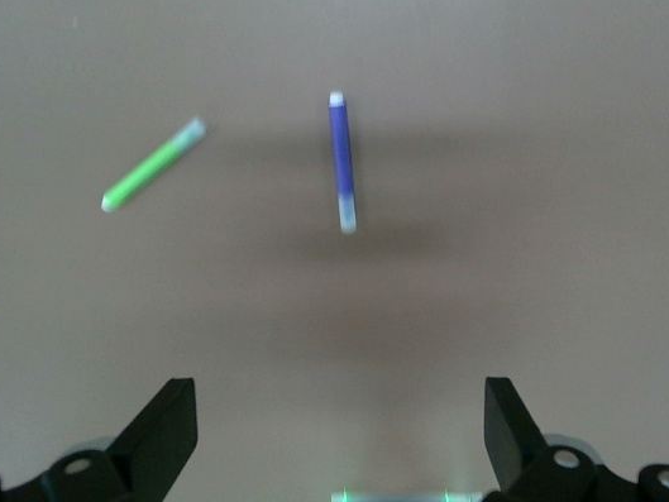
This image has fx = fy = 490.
If this image were rotated a full 360 degrees, on which side of the purple pen at (340,159) would the green pen at (151,167) be, right or left?
Answer:
Left
If a robot told to pick up whichever of the green pen at (151,167) or the purple pen at (340,159) is on the left grabbed the wrong one, which did it grab?
Answer:
The purple pen
